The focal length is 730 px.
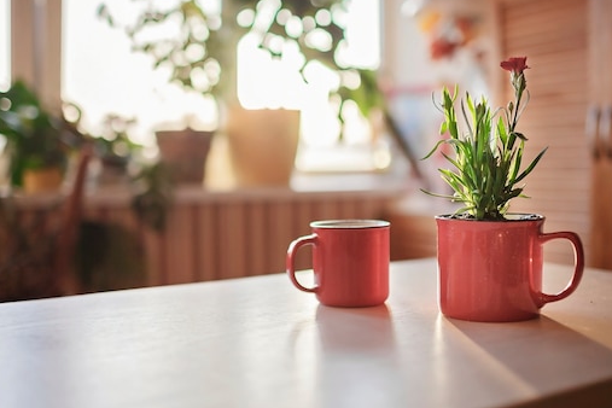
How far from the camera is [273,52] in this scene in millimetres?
1978

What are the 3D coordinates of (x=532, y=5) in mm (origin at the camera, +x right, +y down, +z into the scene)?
(581, -509, 1852)

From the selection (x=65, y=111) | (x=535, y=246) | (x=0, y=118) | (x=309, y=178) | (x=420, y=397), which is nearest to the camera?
(x=420, y=397)

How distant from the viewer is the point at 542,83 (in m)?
1.83

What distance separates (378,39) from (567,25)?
1.23 meters

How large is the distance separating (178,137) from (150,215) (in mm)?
334

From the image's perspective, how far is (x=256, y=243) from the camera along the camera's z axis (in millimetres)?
2279

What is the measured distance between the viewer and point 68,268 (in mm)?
1753

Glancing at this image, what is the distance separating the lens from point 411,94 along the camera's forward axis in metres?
2.68

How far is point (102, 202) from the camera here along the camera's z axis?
2039 millimetres

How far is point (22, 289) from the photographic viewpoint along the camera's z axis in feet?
5.50

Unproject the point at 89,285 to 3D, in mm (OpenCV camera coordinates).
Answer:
(-555, 209, 1881)

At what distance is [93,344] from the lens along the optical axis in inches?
26.5

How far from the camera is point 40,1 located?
7.52ft

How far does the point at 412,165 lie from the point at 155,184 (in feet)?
3.15

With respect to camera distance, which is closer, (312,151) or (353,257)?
(353,257)

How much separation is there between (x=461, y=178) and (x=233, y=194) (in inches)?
57.7

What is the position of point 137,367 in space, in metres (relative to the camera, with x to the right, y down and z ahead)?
(-0.14, 0.13, 0.59)

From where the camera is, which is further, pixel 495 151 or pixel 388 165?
pixel 388 165

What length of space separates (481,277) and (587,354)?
5.9 inches

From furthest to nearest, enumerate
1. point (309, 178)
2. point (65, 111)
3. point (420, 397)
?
point (309, 178) > point (65, 111) > point (420, 397)

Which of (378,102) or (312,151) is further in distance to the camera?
(312,151)

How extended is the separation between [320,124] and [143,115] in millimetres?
656
